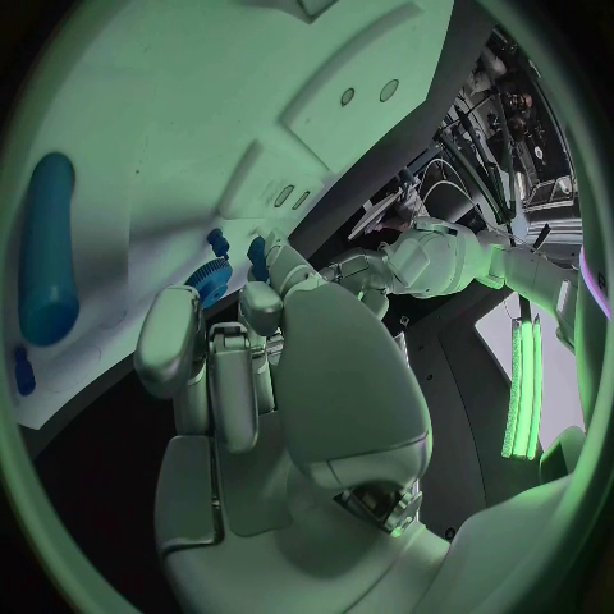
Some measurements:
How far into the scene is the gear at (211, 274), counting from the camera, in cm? 15.5 cm
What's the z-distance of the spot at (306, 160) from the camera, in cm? 12.6 cm
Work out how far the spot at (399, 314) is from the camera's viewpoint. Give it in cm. 268.7 cm
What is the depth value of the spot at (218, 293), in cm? 17.9 cm
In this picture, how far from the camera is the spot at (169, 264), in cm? 10.7 cm
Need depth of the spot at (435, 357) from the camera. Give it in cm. 174.9 cm
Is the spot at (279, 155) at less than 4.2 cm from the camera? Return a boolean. false
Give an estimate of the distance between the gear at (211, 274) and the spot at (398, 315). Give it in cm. 308.9 cm
